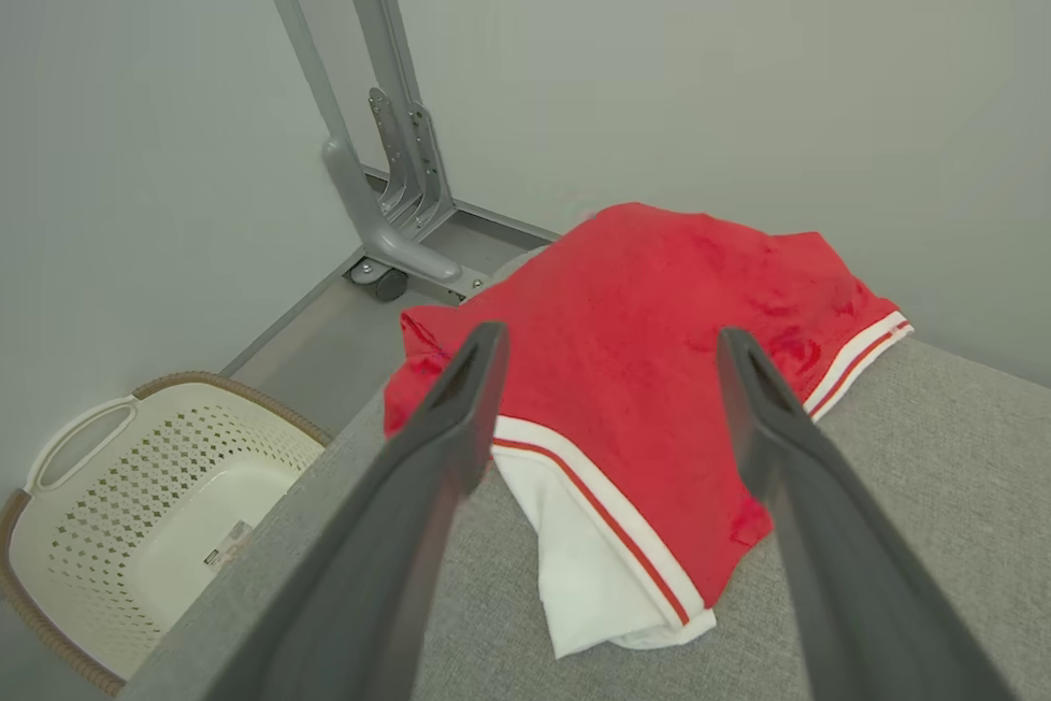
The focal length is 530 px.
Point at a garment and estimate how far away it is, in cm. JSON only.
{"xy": [613, 458], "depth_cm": 19.5}
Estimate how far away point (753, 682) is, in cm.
17.5
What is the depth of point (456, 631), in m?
0.186
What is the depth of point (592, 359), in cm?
21.1
